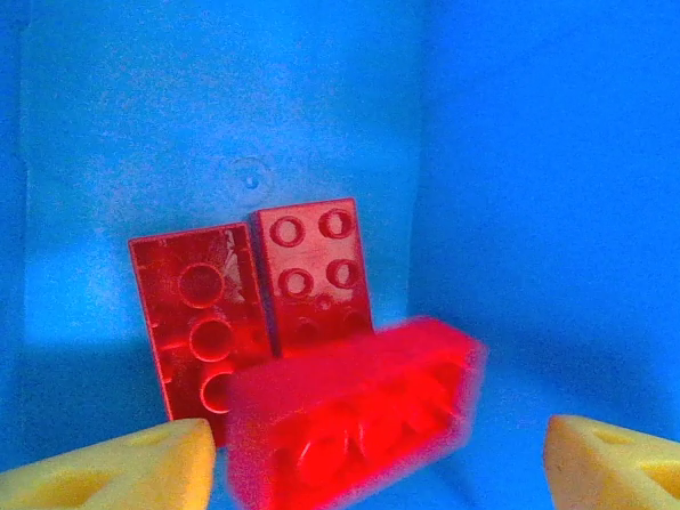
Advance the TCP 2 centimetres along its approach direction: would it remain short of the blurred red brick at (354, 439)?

No

